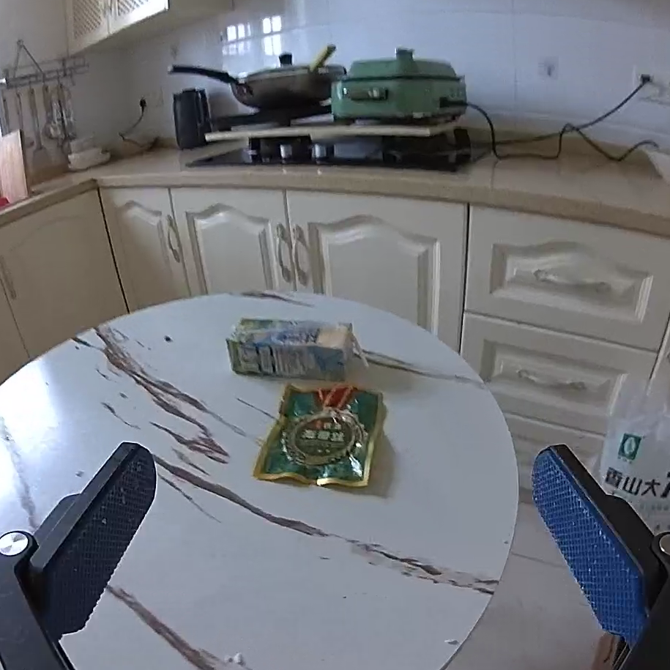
With +z pointing forward from the camera, does the green cooker have the greater z coordinate compared with the green snack packet at (322,438)?
1. yes
2. no
1

Suppose a laser rangefinder on the camera measures both. Which reflection returns sooner, the green cooker or the green snack packet at (322,438)?
1. the green cooker
2. the green snack packet
2

Turn the image upside down: which of the green snack packet at (322,438) or the green cooker would now appear higher?
1. the green snack packet
2. the green cooker
1

